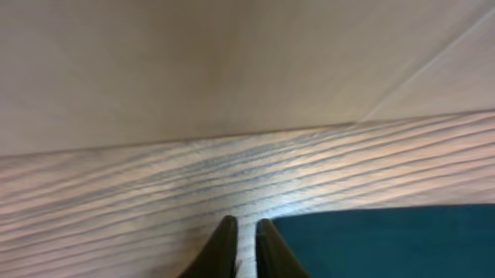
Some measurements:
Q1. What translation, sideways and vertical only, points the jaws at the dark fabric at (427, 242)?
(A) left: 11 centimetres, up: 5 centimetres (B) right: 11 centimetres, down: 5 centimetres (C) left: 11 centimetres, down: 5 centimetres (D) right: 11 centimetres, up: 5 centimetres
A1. B

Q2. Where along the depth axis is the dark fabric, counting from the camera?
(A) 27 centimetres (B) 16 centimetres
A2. B

